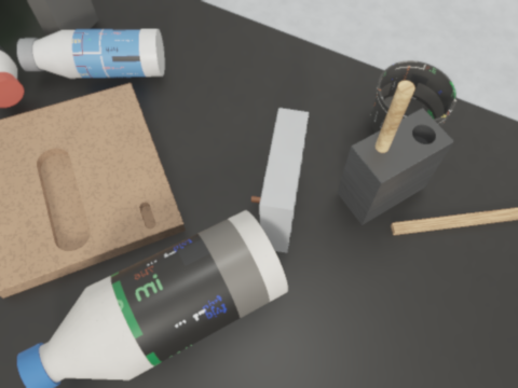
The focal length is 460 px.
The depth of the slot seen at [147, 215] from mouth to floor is 0.007 metres.
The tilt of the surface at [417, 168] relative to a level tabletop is 89°.
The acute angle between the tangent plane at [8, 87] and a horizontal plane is 90°.
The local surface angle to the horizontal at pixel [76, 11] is 90°.
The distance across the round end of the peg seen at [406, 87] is 0.010 metres.
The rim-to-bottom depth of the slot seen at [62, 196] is 0.009 metres.
